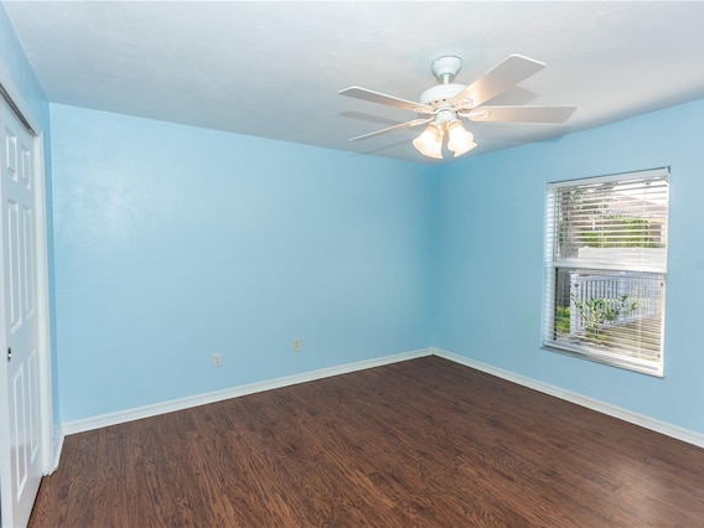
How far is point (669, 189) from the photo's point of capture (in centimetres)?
288

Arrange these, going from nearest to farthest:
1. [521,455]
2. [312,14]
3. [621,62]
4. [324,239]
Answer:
[312,14], [621,62], [521,455], [324,239]

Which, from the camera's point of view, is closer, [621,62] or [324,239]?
[621,62]

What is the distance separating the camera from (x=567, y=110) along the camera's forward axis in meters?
1.85

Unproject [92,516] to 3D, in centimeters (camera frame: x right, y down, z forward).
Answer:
(-136, 132, 199)

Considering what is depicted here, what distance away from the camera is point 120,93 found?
8.14 feet

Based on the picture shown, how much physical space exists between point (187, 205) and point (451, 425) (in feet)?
9.09

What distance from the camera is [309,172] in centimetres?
384

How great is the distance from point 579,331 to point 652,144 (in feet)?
5.41

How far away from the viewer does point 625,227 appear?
3.18 m

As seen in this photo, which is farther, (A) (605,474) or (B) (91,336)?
(B) (91,336)

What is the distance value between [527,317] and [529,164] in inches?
59.5

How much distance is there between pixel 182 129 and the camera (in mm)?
3131

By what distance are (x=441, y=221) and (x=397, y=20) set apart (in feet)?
10.7

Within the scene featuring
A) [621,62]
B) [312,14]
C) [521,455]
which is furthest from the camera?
[521,455]

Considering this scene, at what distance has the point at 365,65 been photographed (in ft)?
6.89

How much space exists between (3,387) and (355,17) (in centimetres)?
213

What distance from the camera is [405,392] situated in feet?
12.1

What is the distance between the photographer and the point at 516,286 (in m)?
3.96

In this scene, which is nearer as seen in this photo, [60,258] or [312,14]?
[312,14]

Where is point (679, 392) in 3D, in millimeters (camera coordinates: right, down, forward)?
(2381, 933, 2853)

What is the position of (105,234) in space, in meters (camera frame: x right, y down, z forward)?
(-1.86, -0.22, 2.87)

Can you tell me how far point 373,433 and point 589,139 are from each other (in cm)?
301
